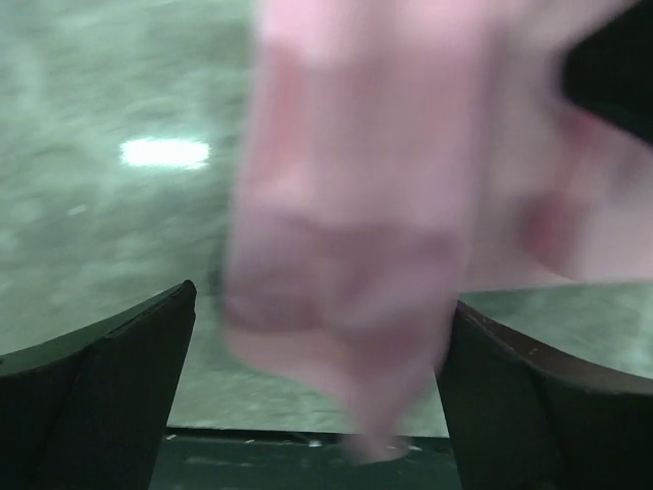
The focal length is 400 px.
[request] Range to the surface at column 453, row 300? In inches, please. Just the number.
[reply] 5.0
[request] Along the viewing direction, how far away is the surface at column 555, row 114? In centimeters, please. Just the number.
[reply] 13.0
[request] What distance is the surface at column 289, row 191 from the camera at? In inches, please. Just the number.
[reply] 5.2
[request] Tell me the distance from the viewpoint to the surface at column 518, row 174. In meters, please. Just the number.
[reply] 0.140
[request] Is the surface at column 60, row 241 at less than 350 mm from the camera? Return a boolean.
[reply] True
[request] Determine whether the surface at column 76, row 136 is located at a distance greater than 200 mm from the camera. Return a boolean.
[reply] False
